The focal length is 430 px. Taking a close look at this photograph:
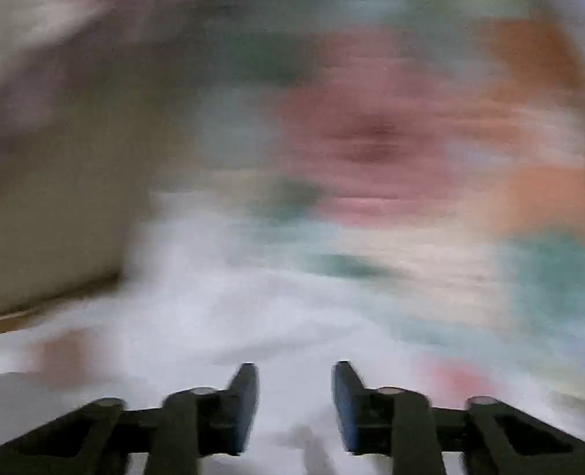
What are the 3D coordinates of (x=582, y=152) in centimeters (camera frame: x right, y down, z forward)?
(18.9, -6.0, 22.8)

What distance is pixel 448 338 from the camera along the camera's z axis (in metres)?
0.235

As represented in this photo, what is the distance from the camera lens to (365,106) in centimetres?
29.4

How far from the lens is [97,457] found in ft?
0.193

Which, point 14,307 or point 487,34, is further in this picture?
point 14,307

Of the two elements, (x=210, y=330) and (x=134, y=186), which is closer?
(x=210, y=330)

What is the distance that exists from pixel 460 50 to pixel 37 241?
363 millimetres

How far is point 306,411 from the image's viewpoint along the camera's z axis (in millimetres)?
220

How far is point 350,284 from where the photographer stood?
0.276 metres

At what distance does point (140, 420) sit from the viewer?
0.076 metres

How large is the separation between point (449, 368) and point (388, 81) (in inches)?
7.76

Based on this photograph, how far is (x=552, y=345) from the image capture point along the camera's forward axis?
21.4 cm

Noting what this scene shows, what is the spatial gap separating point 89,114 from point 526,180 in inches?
12.26

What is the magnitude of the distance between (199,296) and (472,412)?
0.233 m

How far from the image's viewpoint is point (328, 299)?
0.274 meters

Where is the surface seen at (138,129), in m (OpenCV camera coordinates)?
(-0.113, -0.081, 0.293)

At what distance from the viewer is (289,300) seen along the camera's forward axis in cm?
28.0

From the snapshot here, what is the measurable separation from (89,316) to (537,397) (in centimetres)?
31.3

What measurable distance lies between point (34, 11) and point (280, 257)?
24.3 centimetres

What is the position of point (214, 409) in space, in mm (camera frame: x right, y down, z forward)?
(-18, 39, 89)

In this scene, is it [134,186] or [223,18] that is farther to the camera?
[134,186]
